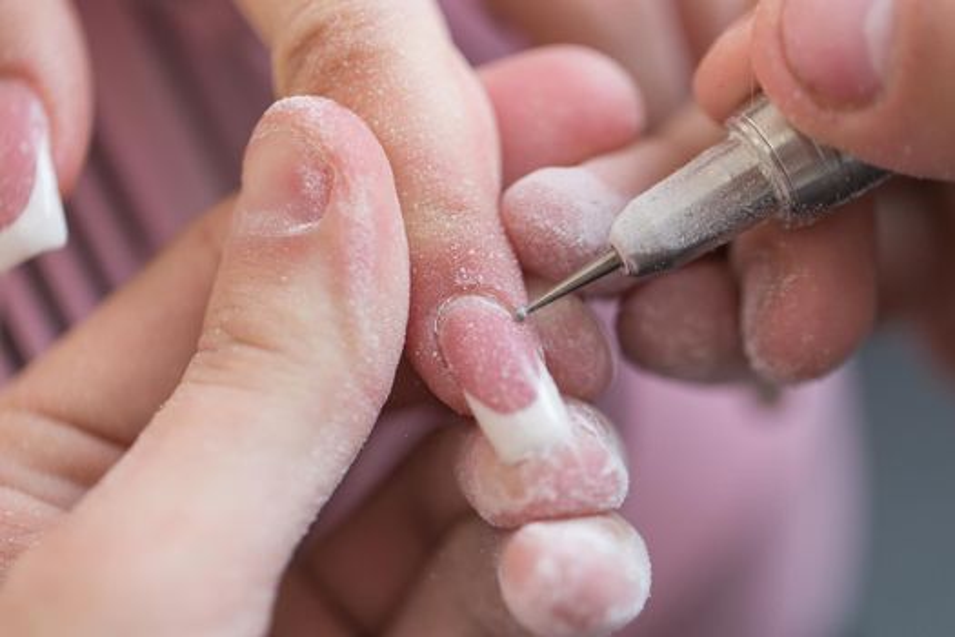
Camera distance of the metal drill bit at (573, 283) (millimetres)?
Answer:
228 mm.
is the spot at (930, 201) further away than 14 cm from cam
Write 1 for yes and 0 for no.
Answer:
1
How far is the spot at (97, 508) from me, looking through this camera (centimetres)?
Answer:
20.7 cm.
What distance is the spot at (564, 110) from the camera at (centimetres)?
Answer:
25.7 cm.
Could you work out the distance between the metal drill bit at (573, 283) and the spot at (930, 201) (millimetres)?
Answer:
123 mm.
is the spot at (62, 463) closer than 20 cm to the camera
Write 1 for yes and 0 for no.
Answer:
0
